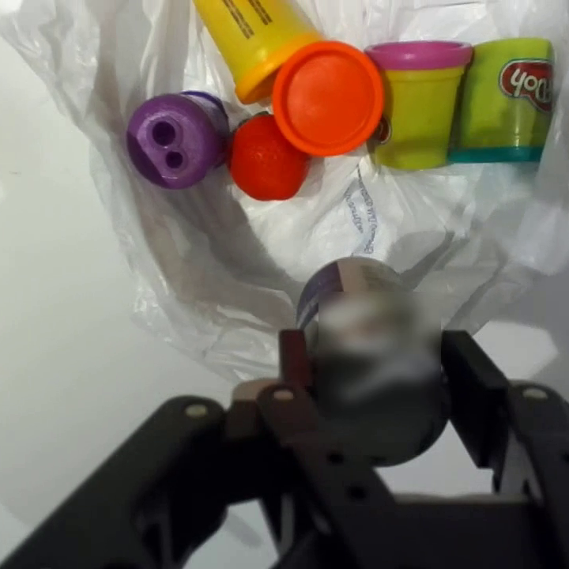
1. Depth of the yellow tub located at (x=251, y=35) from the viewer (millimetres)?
I'd say 269 mm.
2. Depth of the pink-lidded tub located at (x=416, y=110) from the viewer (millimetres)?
I'd say 272 mm.
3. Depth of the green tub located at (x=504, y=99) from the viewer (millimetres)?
I'd say 267 mm.
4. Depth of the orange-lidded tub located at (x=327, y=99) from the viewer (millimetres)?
I'd say 268 mm.
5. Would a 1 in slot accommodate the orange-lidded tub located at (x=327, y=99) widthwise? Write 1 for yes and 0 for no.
0
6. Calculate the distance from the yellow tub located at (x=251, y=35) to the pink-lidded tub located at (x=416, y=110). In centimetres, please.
8.4 cm
